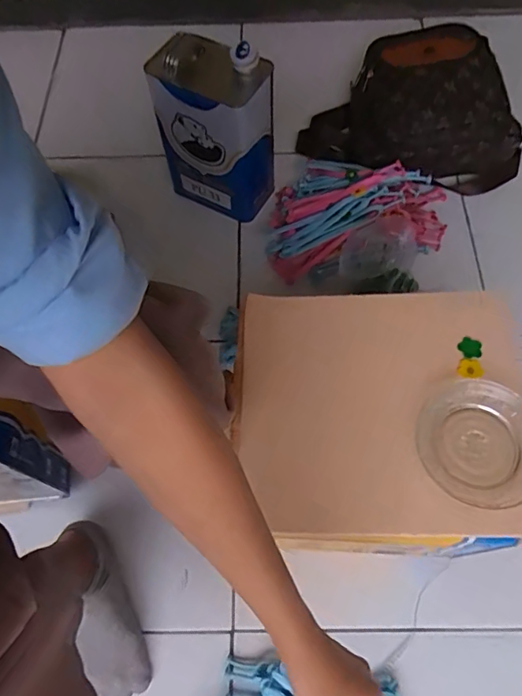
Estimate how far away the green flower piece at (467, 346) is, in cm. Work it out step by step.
Endpoints: (456, 346), (482, 346)
Actual size ≈ 2.5 cm
Size in the image = 482 - 456 = 26 px
Focal length ≈ 510 px
Distance = focal length × actual size / size in the image = 510 × 2.5 / 26 = 49.0 cm
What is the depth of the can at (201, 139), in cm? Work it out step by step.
Endpoints: (208, 38), (209, 208)
Actual size ≈ 27.5 cm
Size in the image = √((209 - 208)² + (208 - 38)²) = 170 px
Distance = focal length × actual size / size in the image = 510 × 27.5 / 170 = 82.5 cm
